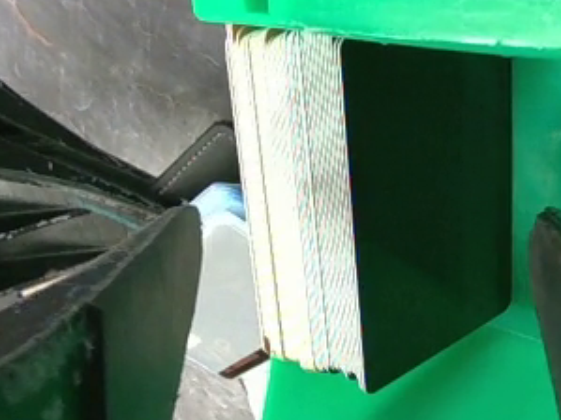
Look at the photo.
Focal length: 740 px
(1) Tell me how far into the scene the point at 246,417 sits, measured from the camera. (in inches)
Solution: About 13.0 in.
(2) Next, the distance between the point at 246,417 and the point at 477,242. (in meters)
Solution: About 0.180 m.
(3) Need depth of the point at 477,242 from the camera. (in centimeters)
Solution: About 18.1 cm.
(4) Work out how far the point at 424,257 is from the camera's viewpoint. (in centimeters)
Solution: About 16.9 cm.
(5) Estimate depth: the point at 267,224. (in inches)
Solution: About 6.8 in.
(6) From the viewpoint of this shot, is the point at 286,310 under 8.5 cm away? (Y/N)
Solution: N.
